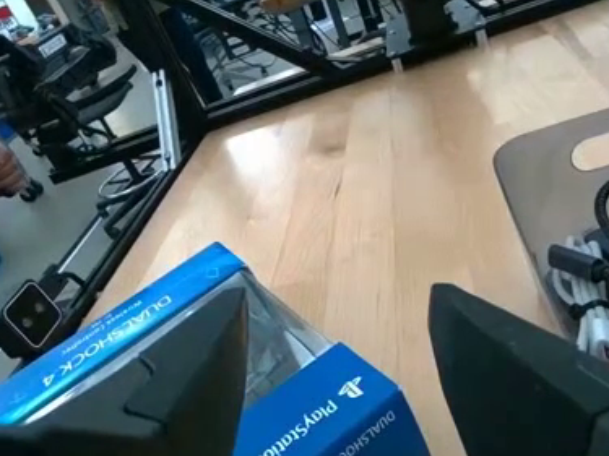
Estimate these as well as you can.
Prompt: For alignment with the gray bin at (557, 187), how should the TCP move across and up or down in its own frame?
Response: 6.4 in right and 1.8 in down

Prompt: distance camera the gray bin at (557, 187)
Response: approx. 13.8 in

